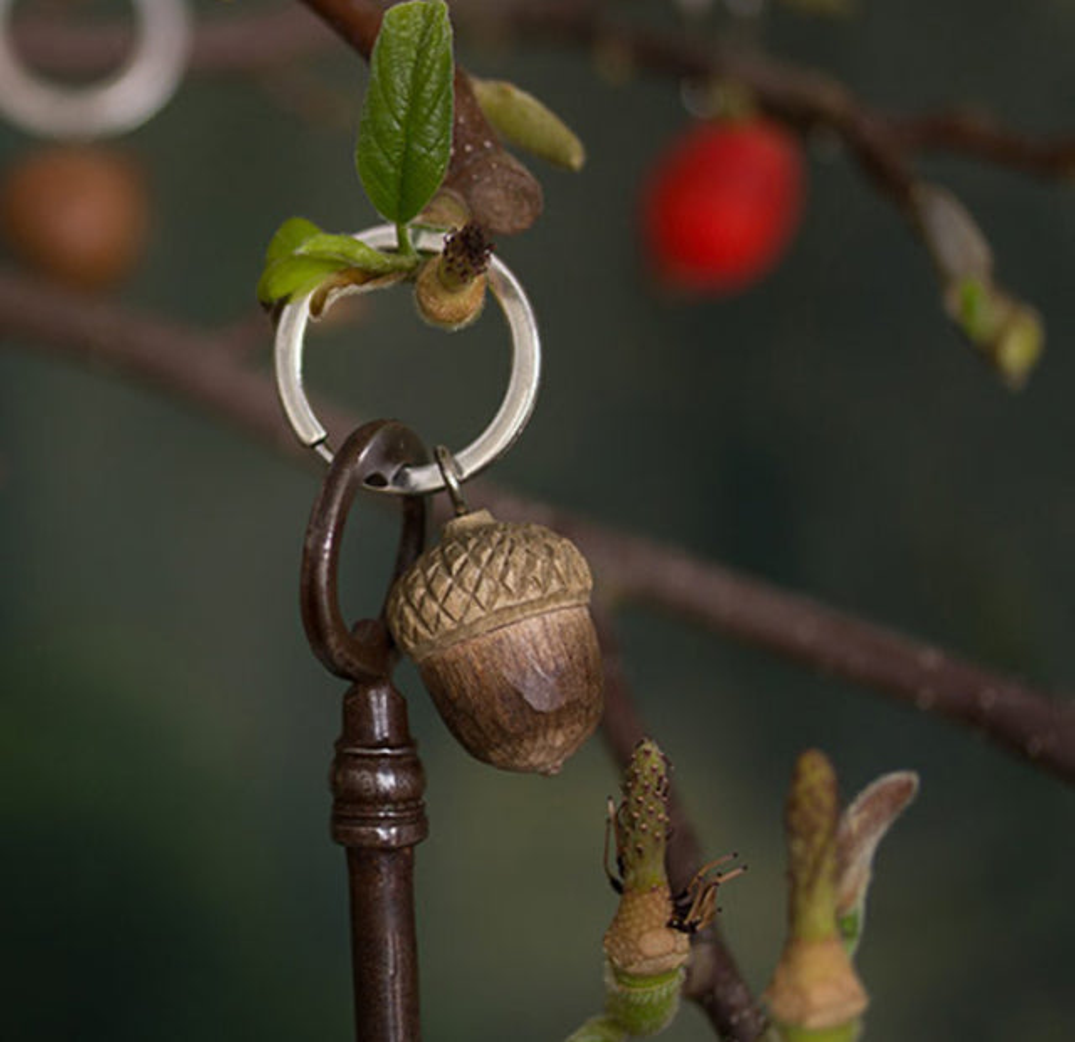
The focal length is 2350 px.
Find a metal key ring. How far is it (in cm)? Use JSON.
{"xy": [501, 419], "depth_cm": 22.8}
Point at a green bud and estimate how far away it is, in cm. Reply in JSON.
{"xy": [812, 918], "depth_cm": 23.0}
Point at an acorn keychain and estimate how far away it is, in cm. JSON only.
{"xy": [482, 568], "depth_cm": 21.3}
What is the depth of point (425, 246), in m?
0.225
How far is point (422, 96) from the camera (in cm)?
21.2
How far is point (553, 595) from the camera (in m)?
0.214
